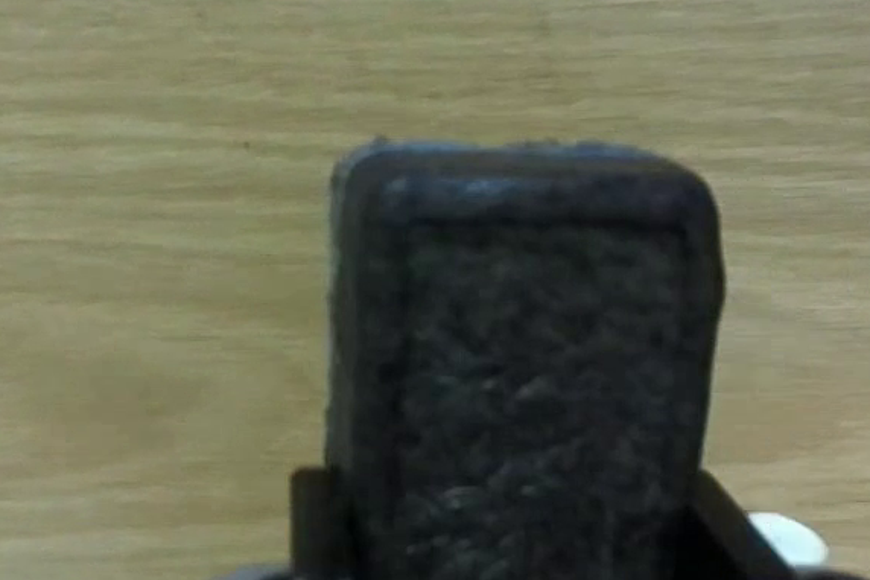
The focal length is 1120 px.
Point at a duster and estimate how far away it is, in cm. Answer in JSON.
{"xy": [537, 442], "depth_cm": 14.8}
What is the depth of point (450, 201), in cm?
13.9
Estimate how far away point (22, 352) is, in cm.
25.7
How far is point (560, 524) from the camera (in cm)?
15.1
